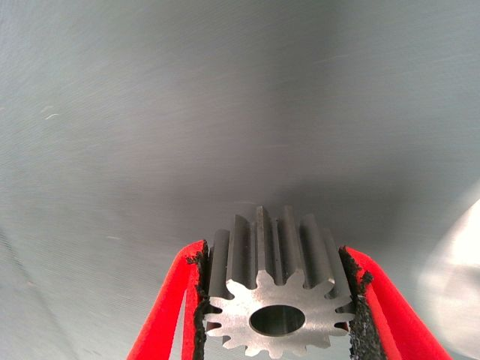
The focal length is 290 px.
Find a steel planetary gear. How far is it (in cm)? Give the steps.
Location: (279, 292)
Endpoints: (209, 282), (346, 282)
Size in the image = 346 − 209 = 137 px
Actual size ≈ 3.6 cm
Distance = focal length × actual size ÷ size in the image = 290 × 3.6 ÷ 137 = 7.6 cm
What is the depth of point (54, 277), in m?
0.123
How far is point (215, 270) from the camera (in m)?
0.081
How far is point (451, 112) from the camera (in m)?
0.088
